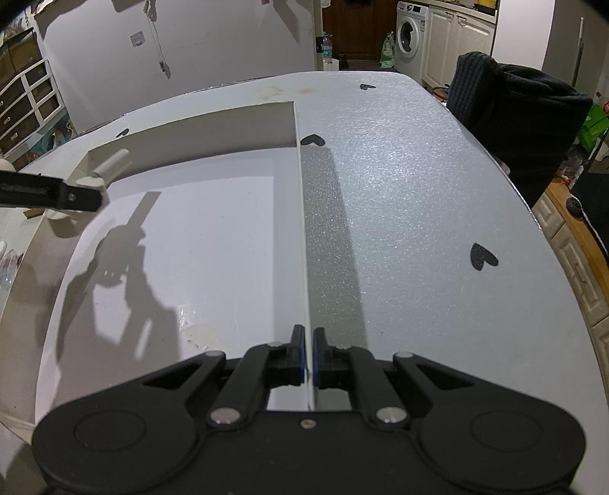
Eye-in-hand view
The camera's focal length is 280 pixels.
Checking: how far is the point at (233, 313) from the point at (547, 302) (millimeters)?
Best guess: 242 millimeters.
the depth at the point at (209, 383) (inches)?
That's 3 inches.
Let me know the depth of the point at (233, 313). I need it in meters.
0.18 meters.
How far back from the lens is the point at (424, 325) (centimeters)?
17 centimeters from the camera.
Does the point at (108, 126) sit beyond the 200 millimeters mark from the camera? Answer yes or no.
Yes
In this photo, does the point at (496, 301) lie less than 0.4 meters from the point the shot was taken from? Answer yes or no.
Yes
